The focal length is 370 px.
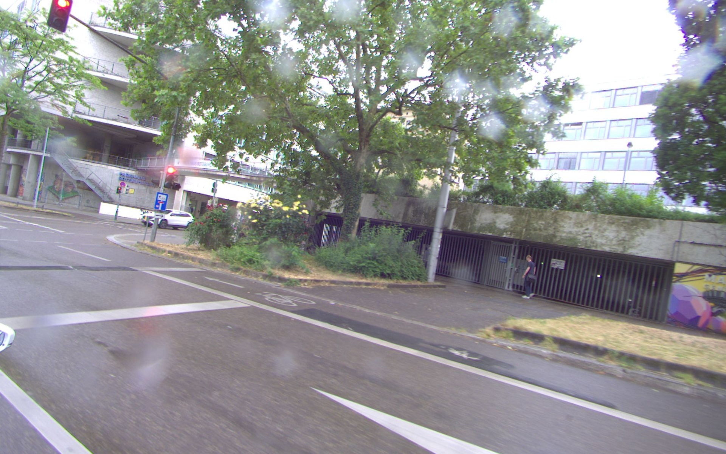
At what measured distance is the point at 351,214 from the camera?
16.4 m

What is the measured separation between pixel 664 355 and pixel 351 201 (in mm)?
12049

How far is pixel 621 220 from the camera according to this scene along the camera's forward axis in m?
15.6

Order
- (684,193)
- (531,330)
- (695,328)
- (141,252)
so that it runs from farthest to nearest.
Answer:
1. (695,328)
2. (141,252)
3. (684,193)
4. (531,330)

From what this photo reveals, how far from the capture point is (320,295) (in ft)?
30.3

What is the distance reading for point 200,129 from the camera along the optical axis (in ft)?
64.5

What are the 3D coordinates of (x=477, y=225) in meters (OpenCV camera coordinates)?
(5.86, -0.57, 19.37)

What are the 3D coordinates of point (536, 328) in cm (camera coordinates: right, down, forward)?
(353, 180, 766)

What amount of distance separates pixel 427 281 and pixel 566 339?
861 centimetres

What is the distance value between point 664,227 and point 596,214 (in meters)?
2.38

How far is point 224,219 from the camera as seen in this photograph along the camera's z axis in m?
13.6

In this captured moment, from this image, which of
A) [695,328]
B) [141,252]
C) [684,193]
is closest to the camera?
[684,193]

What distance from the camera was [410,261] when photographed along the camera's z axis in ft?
48.4

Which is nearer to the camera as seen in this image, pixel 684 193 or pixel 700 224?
pixel 684 193

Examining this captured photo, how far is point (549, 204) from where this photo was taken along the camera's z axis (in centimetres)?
1784

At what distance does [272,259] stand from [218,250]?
152 inches

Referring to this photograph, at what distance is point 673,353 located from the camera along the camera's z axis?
6.70m

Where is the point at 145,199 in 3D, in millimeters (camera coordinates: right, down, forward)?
(-22776, -3796, 38750)

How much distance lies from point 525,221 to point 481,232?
2.13 m

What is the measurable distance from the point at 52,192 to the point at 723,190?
5031 centimetres

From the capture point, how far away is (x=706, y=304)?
1358 cm

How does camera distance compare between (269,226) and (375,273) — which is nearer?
(269,226)

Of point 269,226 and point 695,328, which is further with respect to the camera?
point 695,328
